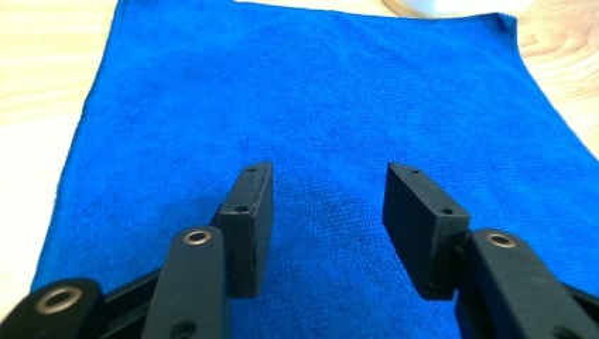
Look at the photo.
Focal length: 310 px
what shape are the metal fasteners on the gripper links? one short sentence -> They're round, with a hole in the middle.
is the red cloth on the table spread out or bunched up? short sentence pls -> The cloth is blue, not red, and it's spread out.
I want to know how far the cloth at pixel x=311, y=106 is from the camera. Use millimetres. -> 173 mm
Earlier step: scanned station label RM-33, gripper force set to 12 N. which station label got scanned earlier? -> RM-33
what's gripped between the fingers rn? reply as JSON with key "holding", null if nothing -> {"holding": null}
